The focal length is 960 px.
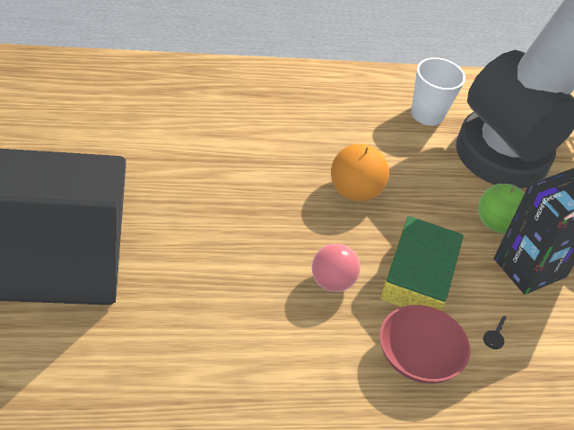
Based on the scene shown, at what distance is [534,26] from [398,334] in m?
1.93

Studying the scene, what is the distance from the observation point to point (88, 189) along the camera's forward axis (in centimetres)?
116.6

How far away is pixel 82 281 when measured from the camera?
1.01m

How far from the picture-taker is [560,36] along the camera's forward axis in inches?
46.86

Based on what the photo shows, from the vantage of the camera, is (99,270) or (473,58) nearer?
(99,270)

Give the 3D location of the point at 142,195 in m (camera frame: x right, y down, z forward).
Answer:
(-0.180, -0.024, 1.188)

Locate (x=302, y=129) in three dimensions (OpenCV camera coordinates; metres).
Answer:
(0.022, -0.118, 1.316)

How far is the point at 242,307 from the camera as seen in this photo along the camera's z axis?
3.590ft

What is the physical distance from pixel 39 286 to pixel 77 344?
75mm

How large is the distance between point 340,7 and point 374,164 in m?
1.60

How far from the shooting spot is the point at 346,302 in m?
1.12

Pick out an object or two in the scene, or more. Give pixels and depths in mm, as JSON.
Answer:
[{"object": "ball", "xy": [335, 267], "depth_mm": 1090}, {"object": "bowl", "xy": [424, 344], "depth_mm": 1092}, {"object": "box", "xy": [541, 235], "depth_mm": 1111}, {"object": "key", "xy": [495, 337], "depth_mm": 1116}]

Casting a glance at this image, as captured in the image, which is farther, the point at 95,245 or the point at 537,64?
the point at 537,64

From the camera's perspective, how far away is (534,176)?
50.63 inches

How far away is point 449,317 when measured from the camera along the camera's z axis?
109.0 centimetres

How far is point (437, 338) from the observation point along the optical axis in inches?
43.19

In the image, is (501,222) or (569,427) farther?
(501,222)

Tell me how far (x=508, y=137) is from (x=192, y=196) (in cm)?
41.7
